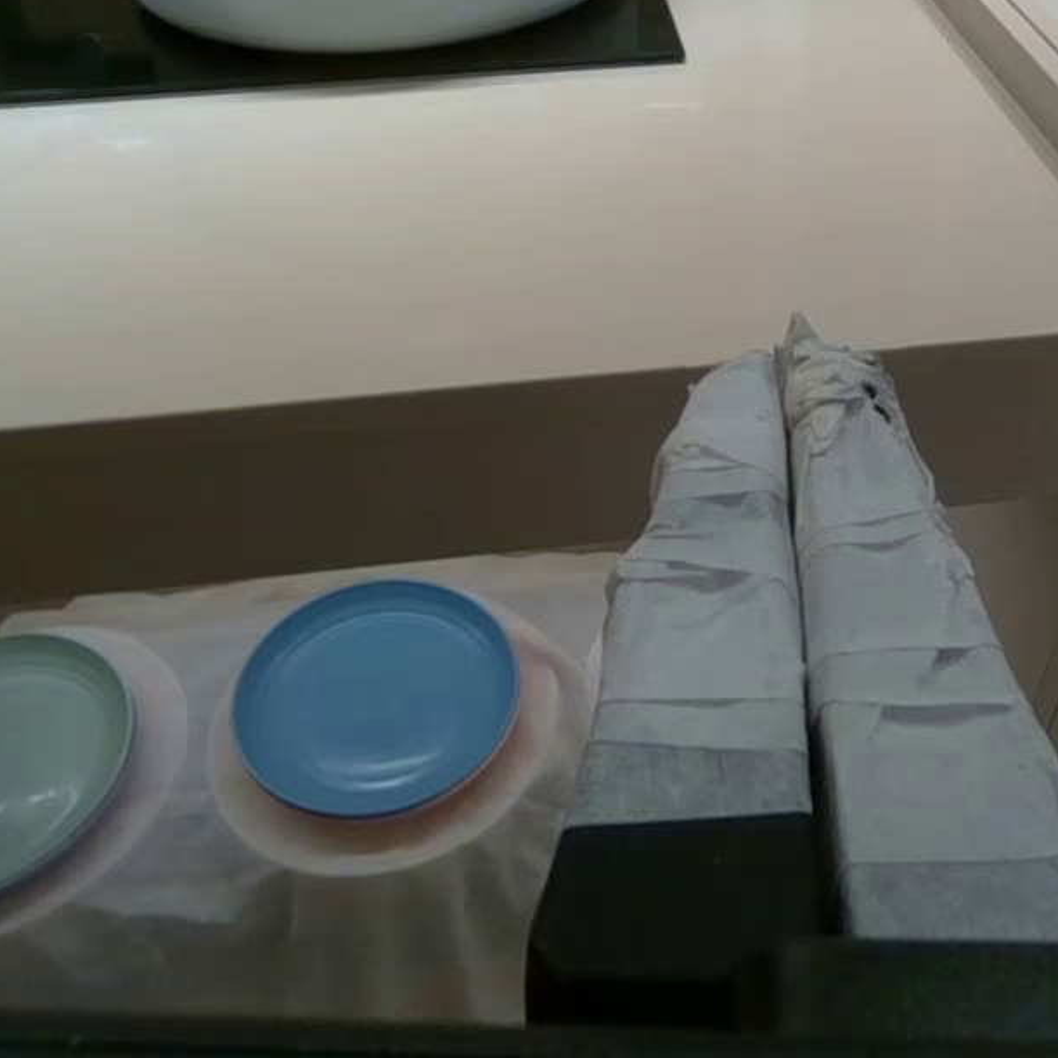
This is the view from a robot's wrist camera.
Would a 0.099 metres slot accommodate the blue plate at (374, 700) widthwise?
Answer:
No.
Can you tell how far the blue plate at (374, 700) is from the camera in meters? No need to be exact.
Answer:
0.77 metres.
